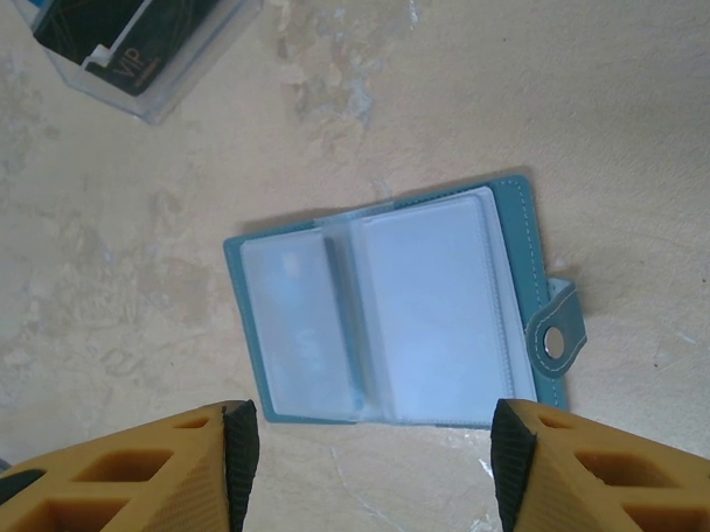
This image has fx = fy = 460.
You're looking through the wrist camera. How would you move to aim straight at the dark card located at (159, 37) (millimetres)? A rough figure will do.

116 mm to the left; 67 mm up

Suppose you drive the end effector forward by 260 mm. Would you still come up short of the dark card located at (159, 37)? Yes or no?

No

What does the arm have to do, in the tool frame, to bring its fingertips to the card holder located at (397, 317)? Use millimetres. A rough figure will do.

10 mm to the right; 45 mm down; 103 mm forward

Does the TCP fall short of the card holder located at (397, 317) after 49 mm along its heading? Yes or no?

Yes

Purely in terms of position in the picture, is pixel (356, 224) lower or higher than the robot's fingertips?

Higher

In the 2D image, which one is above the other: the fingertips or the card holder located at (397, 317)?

The card holder located at (397, 317)

